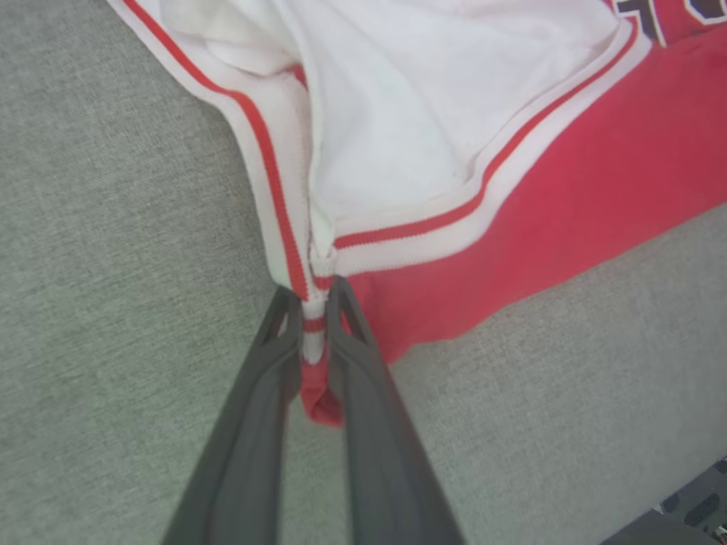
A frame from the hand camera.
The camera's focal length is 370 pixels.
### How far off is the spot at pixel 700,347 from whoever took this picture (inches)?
6.9

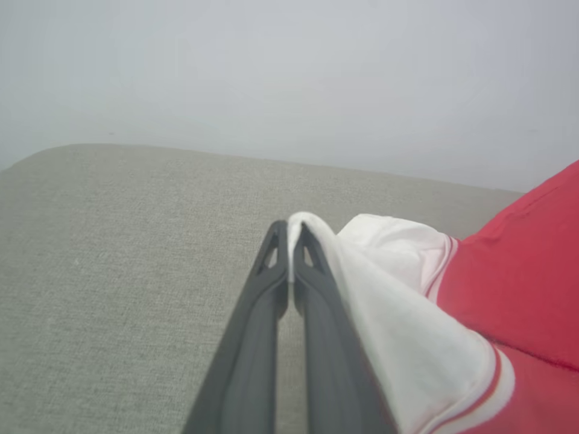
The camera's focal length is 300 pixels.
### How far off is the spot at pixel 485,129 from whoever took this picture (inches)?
24.2

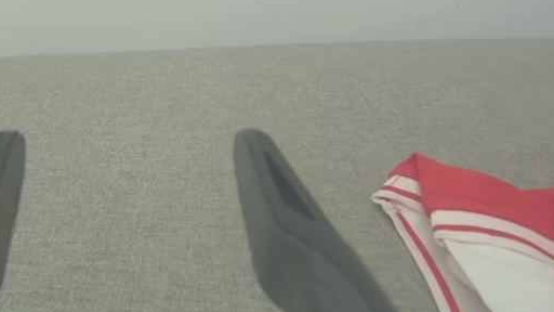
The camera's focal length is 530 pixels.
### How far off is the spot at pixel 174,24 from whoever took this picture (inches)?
27.0

